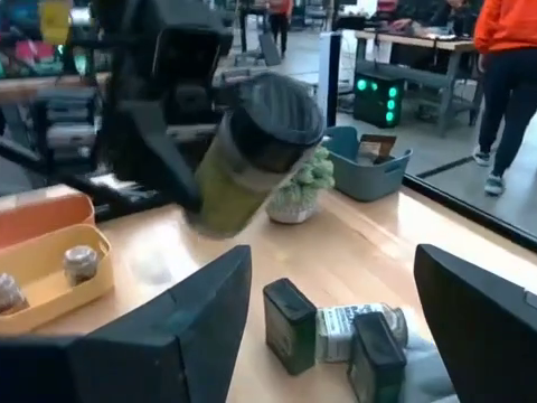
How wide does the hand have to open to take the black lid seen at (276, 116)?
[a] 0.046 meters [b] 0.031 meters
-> a
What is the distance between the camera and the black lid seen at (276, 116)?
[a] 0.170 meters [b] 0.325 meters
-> a
